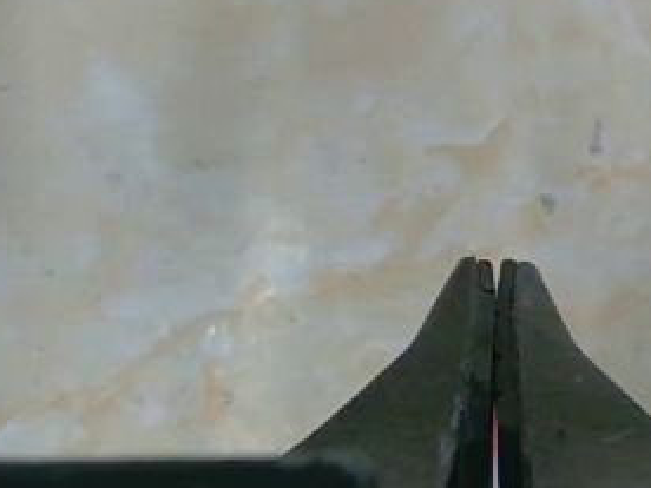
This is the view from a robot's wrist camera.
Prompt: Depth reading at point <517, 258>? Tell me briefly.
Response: Depth: 10.9 inches.

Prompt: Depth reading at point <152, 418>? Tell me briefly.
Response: Depth: 9.4 inches.

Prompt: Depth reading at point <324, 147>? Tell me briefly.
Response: Depth: 9.8 inches.

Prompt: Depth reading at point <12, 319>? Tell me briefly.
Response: Depth: 8.8 inches.

